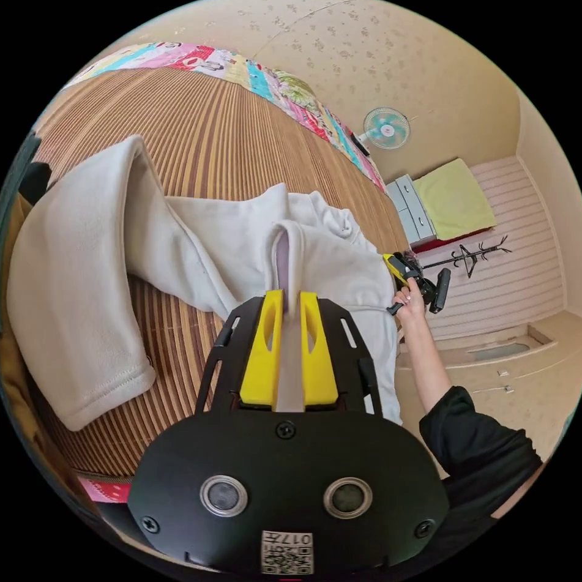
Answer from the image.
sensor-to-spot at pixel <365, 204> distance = 66.6 cm
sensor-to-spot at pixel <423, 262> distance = 201.4 cm
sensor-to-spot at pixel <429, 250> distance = 192.9 cm
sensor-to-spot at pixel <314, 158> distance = 47.1 cm
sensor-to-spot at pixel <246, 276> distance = 19.5 cm
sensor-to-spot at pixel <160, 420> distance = 11.1 cm
